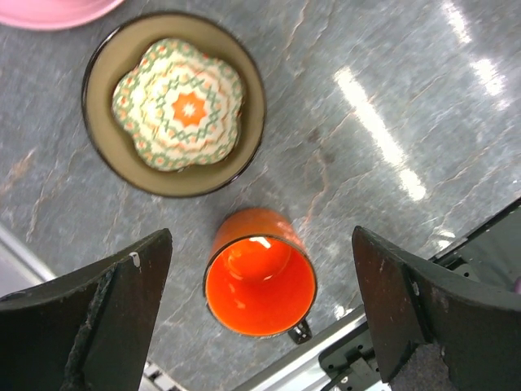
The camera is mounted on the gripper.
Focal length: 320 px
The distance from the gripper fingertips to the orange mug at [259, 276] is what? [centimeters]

around 18.5 cm

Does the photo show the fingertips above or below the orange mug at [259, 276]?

above

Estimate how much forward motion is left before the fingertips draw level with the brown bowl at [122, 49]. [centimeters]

around 14.0 cm

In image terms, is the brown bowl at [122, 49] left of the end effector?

yes

